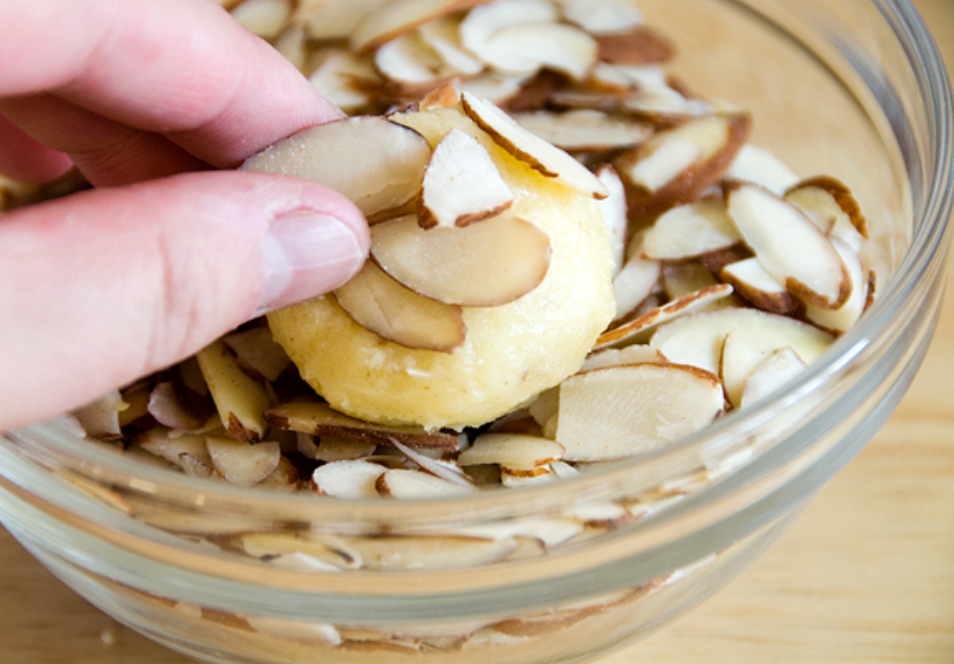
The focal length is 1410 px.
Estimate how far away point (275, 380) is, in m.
0.166
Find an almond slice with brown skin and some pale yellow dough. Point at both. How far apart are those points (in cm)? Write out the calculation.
Almond slice with brown skin: pixel (353, 428), depth ≈ 15.2 cm
Pale yellow dough: pixel (494, 332), depth ≈ 14.8 cm
Difference in the image plane ≈ 1.8 cm
Depth difference = 15.2 - 14.8 = 0.4 cm
Total distance = √(difference in the image plane² + depth difference²) = √(1.8² + 0.4²) = 1.8 cm
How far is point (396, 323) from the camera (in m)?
0.145
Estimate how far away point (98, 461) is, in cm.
12.7
